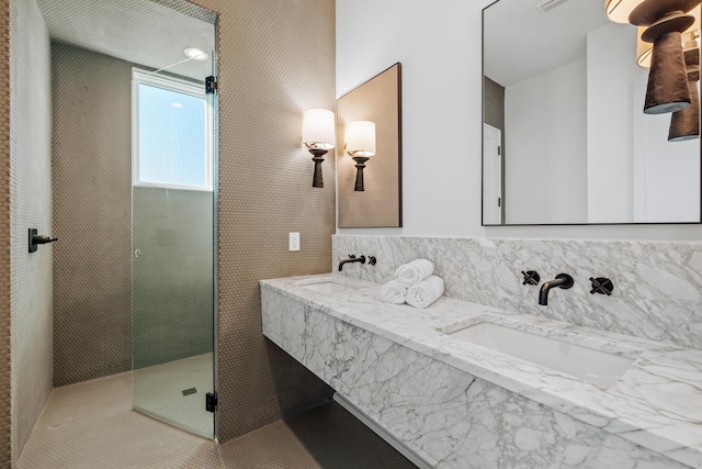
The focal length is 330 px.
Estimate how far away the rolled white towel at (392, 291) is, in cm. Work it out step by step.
Edges: (380, 291), (407, 291)
Real span ≈ 10.7 cm
Span in pixels = 407 - 380 = 27 px
Distance = focal length * real span / span in pixels = 330 * 10.7 / 27 = 130.8 cm
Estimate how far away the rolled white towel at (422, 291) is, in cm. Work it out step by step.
Edges: (406, 302), (444, 283)
Real span ≈ 16.6 cm
Span in pixels = sqrt((444 - 406)^2 + (302 - 283)^2) = 42 px
Distance = focal length * real span / span in pixels = 330 * 16.6 / 42 = 130.4 cm
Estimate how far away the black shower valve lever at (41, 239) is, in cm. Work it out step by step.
Edges: (28, 238), (58, 239)
Real span ≈ 15.0 cm
Span in pixels = sqrt((58 - 28)^2 + (239 - 238)^2) = 30 px
Distance = focal length * real span / span in pixels = 330 * 15.0 / 30 = 165.0 cm
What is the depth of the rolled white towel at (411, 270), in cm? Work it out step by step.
Edges: (395, 279), (433, 264)
Real span ≈ 17.1 cm
Span in pixels = sqrt((433 - 395)^2 + (279 - 264)^2) = 41 px
Distance = focal length * real span / span in pixels = 330 * 17.1 / 41 = 137.6 cm
